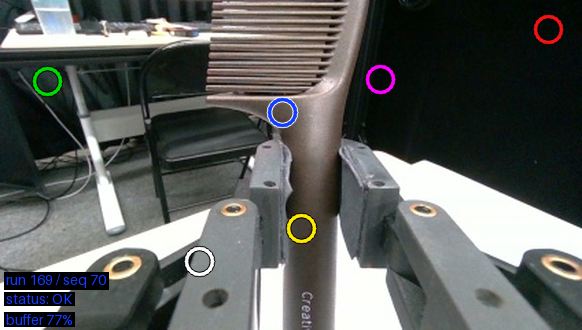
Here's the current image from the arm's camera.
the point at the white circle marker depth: 5.8cm.
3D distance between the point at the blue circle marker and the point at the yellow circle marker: 4.0cm.
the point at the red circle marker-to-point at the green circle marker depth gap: 54.6cm.
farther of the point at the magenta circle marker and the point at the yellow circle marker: The point at the magenta circle marker.
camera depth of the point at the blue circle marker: 9.7cm.
